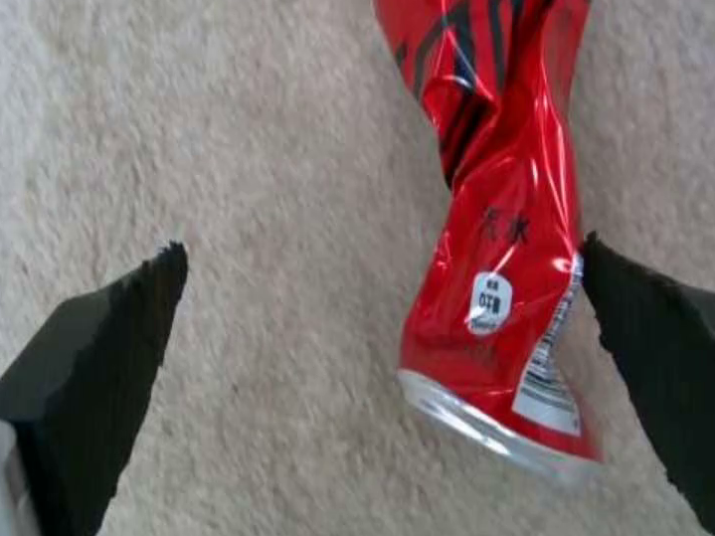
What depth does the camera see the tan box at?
The camera can't see the tan box from here.

How far away from the viewer does pixel (409, 194) sit?
0.172 meters

how far away is the crushed red can from the camera in this shot
0.118 meters

